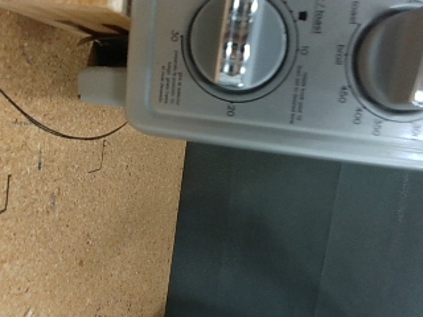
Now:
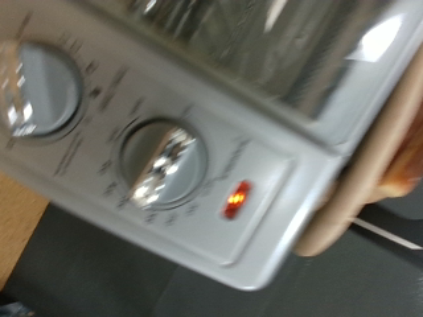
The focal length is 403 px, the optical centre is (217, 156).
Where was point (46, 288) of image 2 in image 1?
[205, 299]
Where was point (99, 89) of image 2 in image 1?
[305, 10]
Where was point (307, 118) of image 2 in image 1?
out of view
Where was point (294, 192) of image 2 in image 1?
out of view
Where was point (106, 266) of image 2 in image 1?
[255, 257]
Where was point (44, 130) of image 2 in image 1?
[265, 76]
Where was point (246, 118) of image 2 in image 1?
out of view
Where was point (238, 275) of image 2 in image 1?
out of view
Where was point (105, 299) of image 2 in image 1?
[266, 290]
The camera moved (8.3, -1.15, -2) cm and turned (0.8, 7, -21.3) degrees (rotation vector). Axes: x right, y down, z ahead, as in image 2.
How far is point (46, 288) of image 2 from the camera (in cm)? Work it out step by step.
In image 1: (205, 299)
Lens distortion: small
With the camera's turn undone = (205, 299) rotated by (-0.8, -7, 21.3) degrees = (102, 284)
Shift in x = 102 - 46 = 56 px
Pixels from centre = 102 - 217 = -115 px
Depth = (focal length * move right - pixels from centre * move ahead) / shift = (403 * 8.3 - (-115) * (-2)) / 56 = (3344.9 - 230) / 56 = 3114.9 / 56 = 55.6 cm
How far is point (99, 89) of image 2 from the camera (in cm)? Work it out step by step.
In image 1: (305, 10)
Lens distortion: small
With the camera's turn undone = (305, 10) rotated by (-0.8, -7, 21.3) degrees = (300, 52)
Shift in x = 300 - 99 = 201 px
Pixels from centre = 300 - 217 = 83 px
Depth = (focal length * move right - pixels from centre * move ahead) / shift = (403 * 8.3 - 83 * (-2)) / 201 = (3344.9 - (-166)) / 201 = 3510.9 / 201 = 17.5 cm
